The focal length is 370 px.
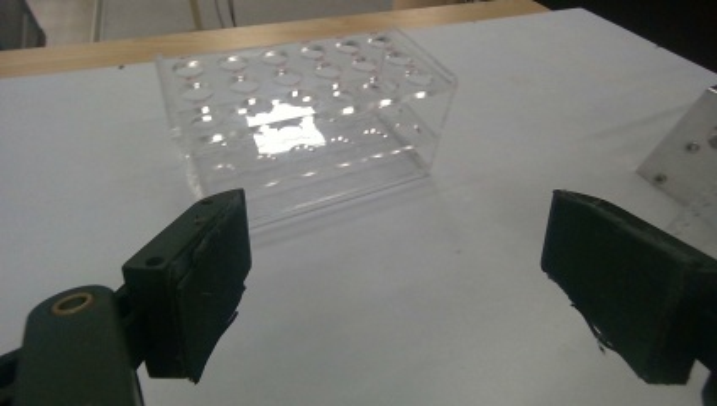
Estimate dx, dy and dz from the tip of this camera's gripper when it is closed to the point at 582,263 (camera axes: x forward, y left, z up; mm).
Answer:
(-27, -42, -12)

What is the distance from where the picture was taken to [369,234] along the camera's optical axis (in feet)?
0.733

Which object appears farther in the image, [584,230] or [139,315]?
[584,230]

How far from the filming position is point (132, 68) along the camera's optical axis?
1.078 ft

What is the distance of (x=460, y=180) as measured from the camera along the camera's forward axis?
26.3cm

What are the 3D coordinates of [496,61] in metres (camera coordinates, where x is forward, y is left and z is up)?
(0.394, -0.149, 0.153)

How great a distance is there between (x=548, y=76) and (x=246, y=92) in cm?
32.8

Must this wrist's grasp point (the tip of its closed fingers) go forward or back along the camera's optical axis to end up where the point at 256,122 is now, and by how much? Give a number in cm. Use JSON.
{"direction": "forward", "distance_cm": 6.5}

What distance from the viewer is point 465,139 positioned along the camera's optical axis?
0.296m

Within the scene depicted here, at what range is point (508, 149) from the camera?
0.957ft

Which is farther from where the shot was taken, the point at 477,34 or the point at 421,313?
the point at 477,34

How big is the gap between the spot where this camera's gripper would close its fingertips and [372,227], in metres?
0.117

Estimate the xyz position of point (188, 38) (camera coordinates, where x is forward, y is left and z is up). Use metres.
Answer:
(0.416, 0.193, 0.188)

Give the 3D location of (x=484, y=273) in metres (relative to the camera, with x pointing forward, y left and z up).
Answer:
(0.211, -0.073, -0.040)

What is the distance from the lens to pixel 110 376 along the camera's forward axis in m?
0.046

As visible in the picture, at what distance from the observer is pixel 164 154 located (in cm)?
25.7

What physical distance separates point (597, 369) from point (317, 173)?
0.180 m

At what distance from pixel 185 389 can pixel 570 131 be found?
33.7 cm

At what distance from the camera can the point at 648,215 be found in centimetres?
25.5

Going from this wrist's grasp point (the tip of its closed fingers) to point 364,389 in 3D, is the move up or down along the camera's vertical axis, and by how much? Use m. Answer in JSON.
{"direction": "down", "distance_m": 0.082}

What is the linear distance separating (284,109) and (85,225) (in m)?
0.137

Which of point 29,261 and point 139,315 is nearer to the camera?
point 139,315

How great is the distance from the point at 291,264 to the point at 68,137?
0.197m

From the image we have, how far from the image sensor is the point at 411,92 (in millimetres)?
205

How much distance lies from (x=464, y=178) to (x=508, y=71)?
0.606 feet

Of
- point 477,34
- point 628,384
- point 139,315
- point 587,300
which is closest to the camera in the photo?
point 139,315

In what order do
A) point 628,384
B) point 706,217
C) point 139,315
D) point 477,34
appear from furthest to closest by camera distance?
1. point 477,34
2. point 706,217
3. point 628,384
4. point 139,315
